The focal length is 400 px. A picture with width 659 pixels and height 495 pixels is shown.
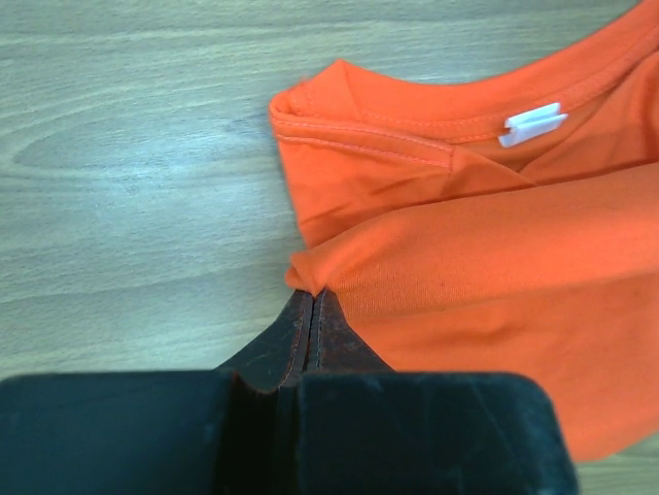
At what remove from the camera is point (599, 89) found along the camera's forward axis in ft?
0.639

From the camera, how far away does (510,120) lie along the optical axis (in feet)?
0.623

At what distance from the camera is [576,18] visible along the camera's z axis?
0.634 ft

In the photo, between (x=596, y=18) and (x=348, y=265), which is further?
(x=596, y=18)

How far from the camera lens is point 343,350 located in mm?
85

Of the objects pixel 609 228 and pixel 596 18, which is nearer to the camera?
pixel 609 228

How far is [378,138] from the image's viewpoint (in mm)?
184

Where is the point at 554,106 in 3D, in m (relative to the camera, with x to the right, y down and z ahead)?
(0.107, -0.070, 0.191)

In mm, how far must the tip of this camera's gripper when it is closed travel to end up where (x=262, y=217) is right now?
64

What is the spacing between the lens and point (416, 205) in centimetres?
17.7

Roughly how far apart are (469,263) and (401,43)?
108 millimetres

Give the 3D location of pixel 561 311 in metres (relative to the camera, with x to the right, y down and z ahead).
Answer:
(0.115, 0.029, 0.200)

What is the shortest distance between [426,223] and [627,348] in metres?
0.138

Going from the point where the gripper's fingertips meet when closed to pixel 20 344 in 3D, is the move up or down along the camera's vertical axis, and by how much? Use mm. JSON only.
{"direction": "down", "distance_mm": 29}

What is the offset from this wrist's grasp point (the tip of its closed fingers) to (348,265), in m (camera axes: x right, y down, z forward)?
(0.013, -0.011, 0.018)

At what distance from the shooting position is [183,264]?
0.645ft

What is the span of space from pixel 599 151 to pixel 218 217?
190 millimetres

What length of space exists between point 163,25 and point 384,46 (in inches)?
3.94

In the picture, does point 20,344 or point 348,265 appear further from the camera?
point 20,344

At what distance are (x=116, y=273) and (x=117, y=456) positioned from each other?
0.548 ft

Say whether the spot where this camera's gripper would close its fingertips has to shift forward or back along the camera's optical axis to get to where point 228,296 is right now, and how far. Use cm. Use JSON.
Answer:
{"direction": "forward", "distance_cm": 5.2}

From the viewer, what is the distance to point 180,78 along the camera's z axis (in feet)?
0.595

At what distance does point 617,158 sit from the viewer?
0.648 feet

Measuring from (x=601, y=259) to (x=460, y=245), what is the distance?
6.0 centimetres

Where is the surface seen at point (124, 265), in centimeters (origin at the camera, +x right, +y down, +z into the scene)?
(-10.1, 0.6, 19.4)
